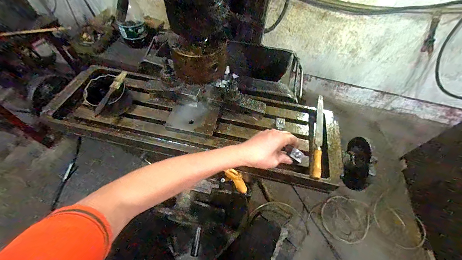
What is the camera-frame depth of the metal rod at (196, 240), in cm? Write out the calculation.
Edge pixels: (199, 226), (193, 257)
True span parallel to the image plane ≈ 9.4 cm
Span in the image = √((199 − 193)² + (257 − 226)²) = 32 px
Focal length ≈ 200 px
Depth = focal length × true span / span in the image = 200 × 9.4 / 32 = 58.8 cm
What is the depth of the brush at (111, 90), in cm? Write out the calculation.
Edge pixels: (126, 71), (94, 114)
True span parallel to the image plane ≈ 14.2 cm
Span in the image = √((126 − 94)² + (114 − 71)²) = 54 px
Depth = focal length × true span / span in the image = 200 × 14.2 / 54 = 52.6 cm
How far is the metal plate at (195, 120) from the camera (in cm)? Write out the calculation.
Edge pixels: (169, 113), (216, 122)
True span parallel to the image plane ≈ 12.9 cm
Span in the image = √((216 − 169)² + (122 − 113)²) = 48 px
Depth = focal length × true span / span in the image = 200 × 12.9 / 48 = 53.8 cm
